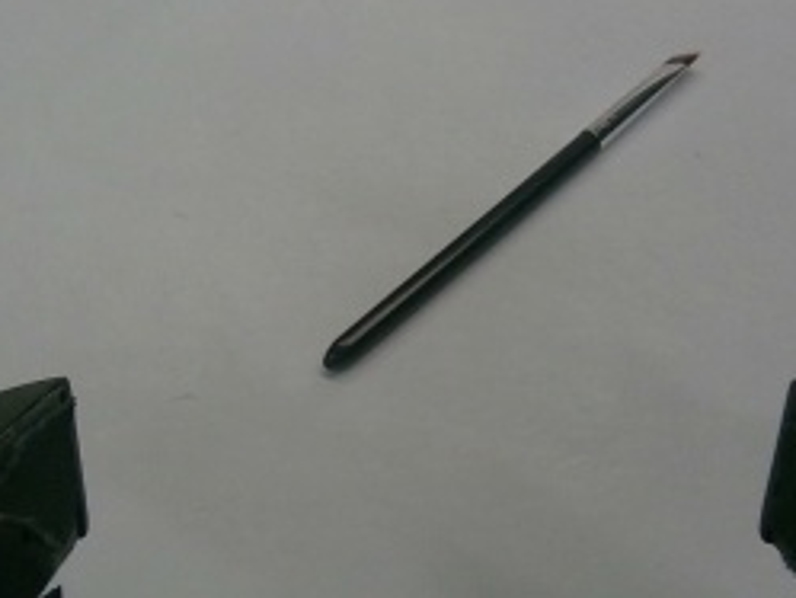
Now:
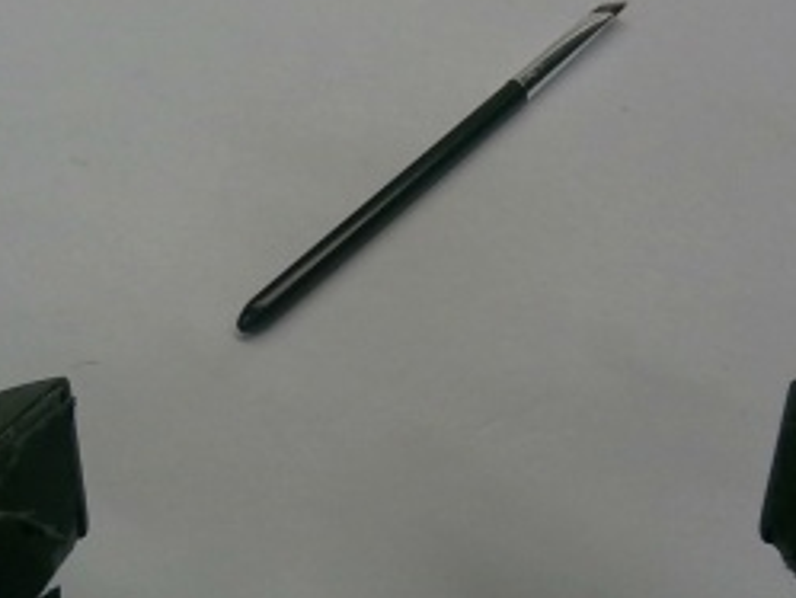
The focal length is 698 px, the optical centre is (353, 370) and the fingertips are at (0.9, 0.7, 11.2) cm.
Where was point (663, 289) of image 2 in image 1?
[737, 328]
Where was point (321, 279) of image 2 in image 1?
[402, 321]
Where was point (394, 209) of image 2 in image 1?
[473, 254]
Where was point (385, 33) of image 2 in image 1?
[462, 90]
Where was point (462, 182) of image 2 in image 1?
[537, 228]
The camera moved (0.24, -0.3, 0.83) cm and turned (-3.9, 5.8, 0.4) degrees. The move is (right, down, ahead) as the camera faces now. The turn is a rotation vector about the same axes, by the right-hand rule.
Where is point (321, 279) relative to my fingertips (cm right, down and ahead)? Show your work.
Same point in image 1: (402, 321)
Lens distortion: small
Without the rotation = (402, 321) rotated by (3.9, -5.8, -0.4) degrees = (331, 273)
Parallax in x = 331 - 321 = 10 px
Pixels from centre = 331 - 353 = -22 px
Depth = (focal length × move right - pixels from centre × move ahead) / parallax = (698 × 0.24 - (-22) × 0.83) / 10 = (167.52 - (-18.26)) / 10 = 185.78 / 10 = 18.6 cm
Right of the camera = (x - centre x) × depth / focal length = (321 - 353) × 18.6 / 698 = -0.9 cm
Down from the camera = (y - centre y) × depth / focal length = (279 - 370) × 18.6 / 698 = -2.4 cm
From the fingertips = (right, down, depth) - fingertips = (-0.9, -2.4, 18.6) - (0.9, 0.7, 11.2) = (-1.8, -3.1, 7.4) cm
Between the fingers? no
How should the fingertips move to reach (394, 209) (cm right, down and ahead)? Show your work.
Same point in image 1: (473, 254)
Lens distortion: small
Without the rotation = (473, 254) rotated by (3.9, -5.8, -0.4) degrees = (401, 206)
Parallax in x = 401 - 394 = 7 px, too small to triangulate
Depth ≈ 18.4 cm
Right of the camera = (x - centre x) × depth / focal length = (394 - 353) × 18.4 / 698 = 1.1 cm
Down from the camera = (y - centre y) × depth / focal length = (209 - 370) × 18.4 / 698 = -4.2 cm
From the fingertips = (right, down, depth) - fingertips = (1.1, -4.2, 18.4) - (0.9, 0.7, 11.2) = (0.2, -4.9, 7.2) cm
Between the fingers? no
